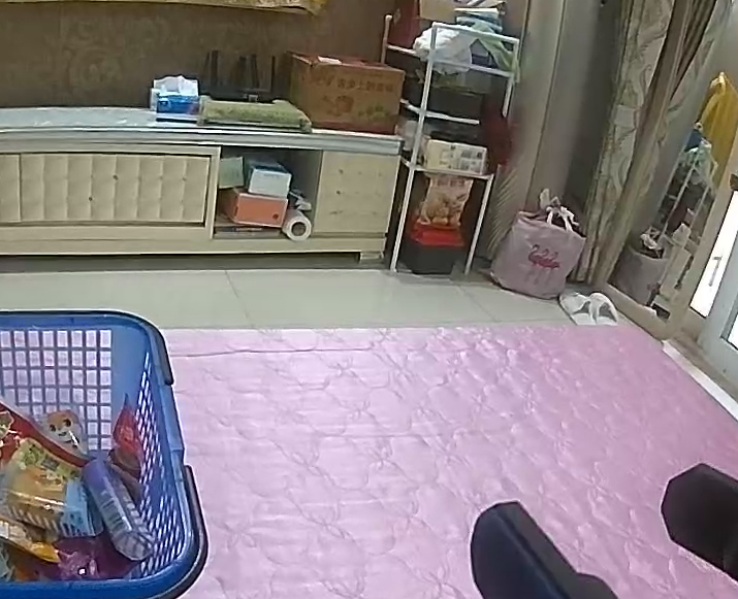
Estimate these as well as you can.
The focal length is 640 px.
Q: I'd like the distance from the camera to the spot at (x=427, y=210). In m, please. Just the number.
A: 1.97
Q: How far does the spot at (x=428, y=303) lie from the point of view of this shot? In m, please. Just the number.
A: 1.86
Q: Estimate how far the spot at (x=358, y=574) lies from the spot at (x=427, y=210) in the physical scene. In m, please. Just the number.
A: 1.62
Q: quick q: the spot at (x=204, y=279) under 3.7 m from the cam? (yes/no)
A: yes
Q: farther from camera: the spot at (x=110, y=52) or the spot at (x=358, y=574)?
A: spot at (x=110, y=52)
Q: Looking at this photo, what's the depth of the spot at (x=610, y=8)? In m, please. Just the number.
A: 1.91
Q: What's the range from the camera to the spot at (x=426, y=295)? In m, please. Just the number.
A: 1.92
